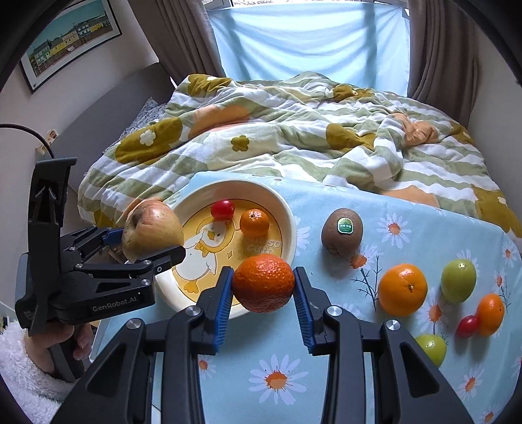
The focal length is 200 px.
Prompt: To reach the apple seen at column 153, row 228 from the image centre, should the gripper move towards or away from the image's right edge?
Response: Away from.

Prompt: If a depth cutoff kept only the closer of the cherry tomato seen at column 222, row 209 and the apple, would the cherry tomato seen at column 222, row 209 be kept?
Response: No.

Prompt: Which way should the camera turn, left or right, for the apple to leave the frame before whatever is at the centre of the current view does?
Response: Right.

